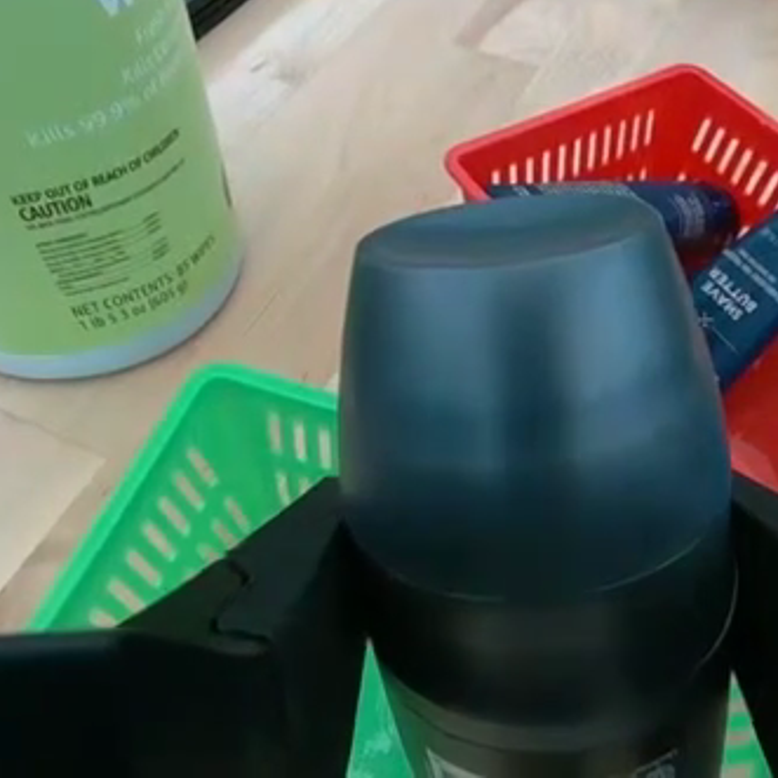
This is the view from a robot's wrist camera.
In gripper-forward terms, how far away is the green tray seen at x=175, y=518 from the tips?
about 6.8 centimetres

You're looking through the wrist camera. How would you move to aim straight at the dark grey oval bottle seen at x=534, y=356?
left by 0.4 centimetres, up by 3.1 centimetres

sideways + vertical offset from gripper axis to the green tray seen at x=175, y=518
left by 8.5 centimetres, down by 4.6 centimetres

